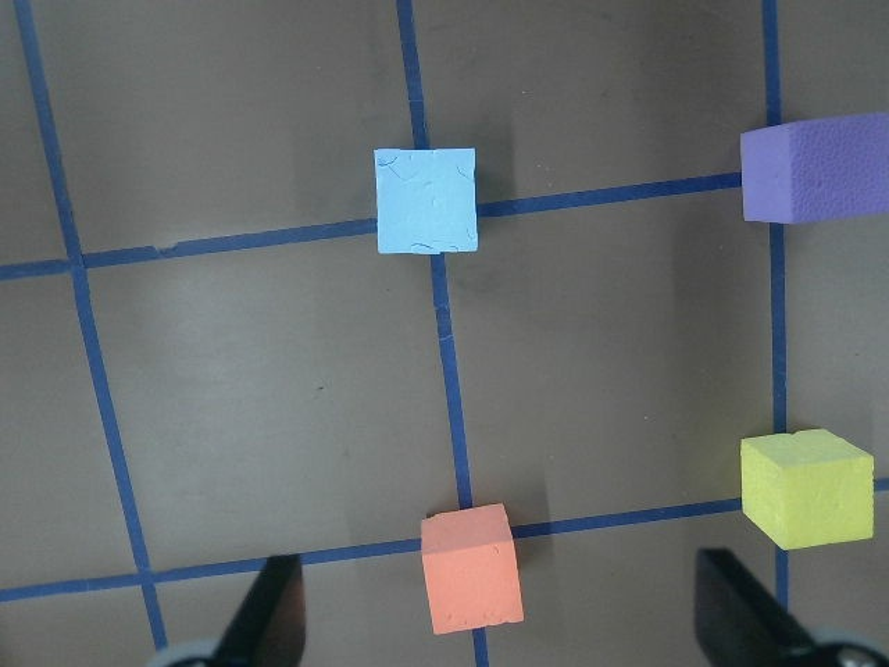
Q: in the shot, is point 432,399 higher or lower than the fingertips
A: In the shot, point 432,399 appears higher than the fingertips.
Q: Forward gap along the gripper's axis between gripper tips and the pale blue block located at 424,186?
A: Close to 23.4cm.
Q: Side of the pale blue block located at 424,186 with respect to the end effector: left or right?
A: It's left for the pale blue block located at 424,186.
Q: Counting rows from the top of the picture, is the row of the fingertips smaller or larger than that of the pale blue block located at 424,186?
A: The row number is larger for the fingertips.
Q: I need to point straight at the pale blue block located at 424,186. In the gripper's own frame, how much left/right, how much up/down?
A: To center the pale blue block located at 424,186 on the tool axis, the gripper moves 2.6cm to the left and 11.9cm up.
